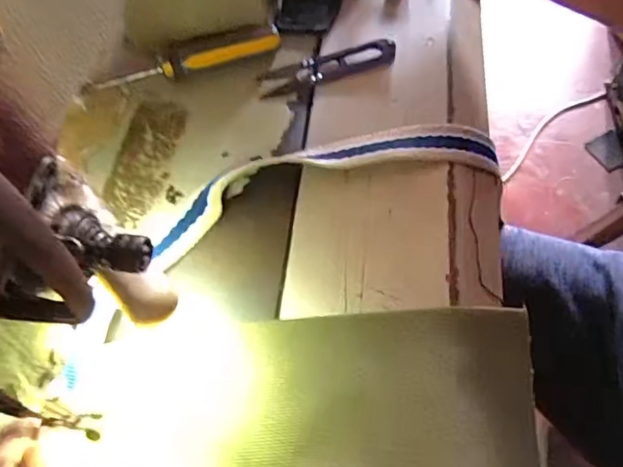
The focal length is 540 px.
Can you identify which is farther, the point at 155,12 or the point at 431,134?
the point at 155,12

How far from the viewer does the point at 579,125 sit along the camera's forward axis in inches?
51.31

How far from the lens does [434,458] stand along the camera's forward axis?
0.251 metres

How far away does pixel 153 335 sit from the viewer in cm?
28.9

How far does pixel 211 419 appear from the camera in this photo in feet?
0.894

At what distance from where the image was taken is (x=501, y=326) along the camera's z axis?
28.8cm

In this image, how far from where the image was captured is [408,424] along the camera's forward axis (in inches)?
10.08

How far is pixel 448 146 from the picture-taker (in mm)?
337

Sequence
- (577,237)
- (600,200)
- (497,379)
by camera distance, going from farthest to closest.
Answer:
1. (600,200)
2. (577,237)
3. (497,379)

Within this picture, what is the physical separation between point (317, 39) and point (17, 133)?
0.943ft

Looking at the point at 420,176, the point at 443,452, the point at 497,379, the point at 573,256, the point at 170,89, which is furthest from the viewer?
the point at 573,256

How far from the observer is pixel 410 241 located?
31.1cm

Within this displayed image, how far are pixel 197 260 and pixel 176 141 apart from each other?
0.094m

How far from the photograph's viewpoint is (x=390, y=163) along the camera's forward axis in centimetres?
32.5

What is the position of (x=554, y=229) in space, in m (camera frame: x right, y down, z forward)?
(0.551, -0.011, 1.196)

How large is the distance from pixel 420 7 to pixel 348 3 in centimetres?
5.7

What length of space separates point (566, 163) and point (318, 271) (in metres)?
1.128

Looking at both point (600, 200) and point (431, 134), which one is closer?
point (431, 134)

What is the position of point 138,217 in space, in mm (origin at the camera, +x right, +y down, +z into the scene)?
(-104, -10, 328)

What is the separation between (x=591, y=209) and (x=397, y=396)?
43.99 inches

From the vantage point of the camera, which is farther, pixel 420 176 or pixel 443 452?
pixel 420 176

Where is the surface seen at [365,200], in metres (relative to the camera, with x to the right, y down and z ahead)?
(0.032, -0.020, 0.319)

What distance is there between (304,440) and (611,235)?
0.780 m
